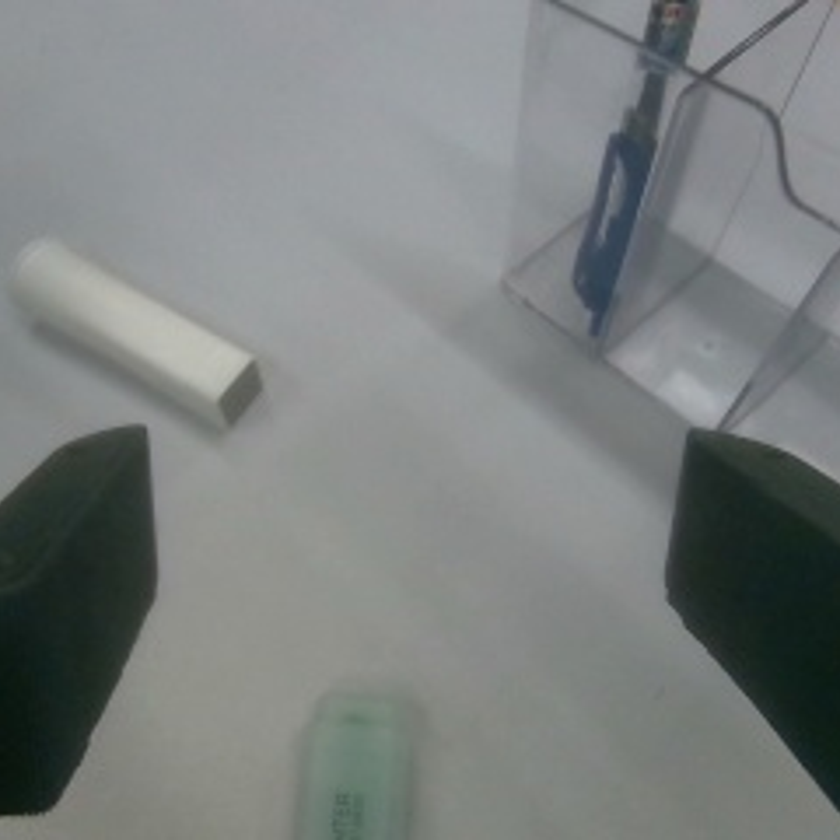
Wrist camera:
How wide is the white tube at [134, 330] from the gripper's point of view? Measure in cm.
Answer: approximately 2.3 centimetres
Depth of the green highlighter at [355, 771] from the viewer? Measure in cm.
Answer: approximately 16.9 centimetres
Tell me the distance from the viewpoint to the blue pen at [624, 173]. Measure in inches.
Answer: approximately 7.0 inches
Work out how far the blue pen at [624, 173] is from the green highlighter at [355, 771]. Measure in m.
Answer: approximately 0.150 metres
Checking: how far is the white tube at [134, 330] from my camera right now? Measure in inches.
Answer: approximately 9.1 inches
